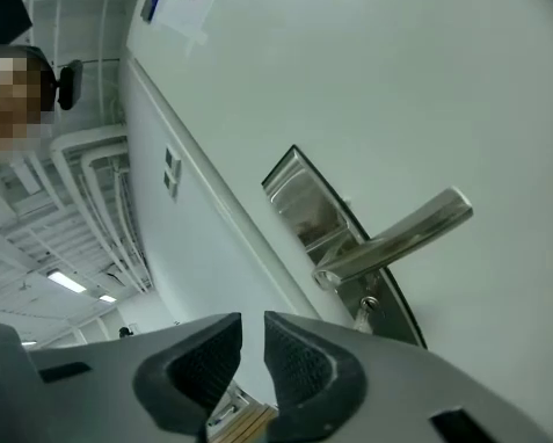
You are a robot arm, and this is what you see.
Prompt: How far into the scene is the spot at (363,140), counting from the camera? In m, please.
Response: 0.17m

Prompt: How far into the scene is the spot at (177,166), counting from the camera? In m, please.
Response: 0.54m

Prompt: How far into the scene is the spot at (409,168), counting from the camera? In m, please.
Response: 0.15m

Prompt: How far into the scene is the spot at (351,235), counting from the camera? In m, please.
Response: 0.20m

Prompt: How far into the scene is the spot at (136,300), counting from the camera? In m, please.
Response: 3.69m

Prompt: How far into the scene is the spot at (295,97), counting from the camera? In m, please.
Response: 0.19m

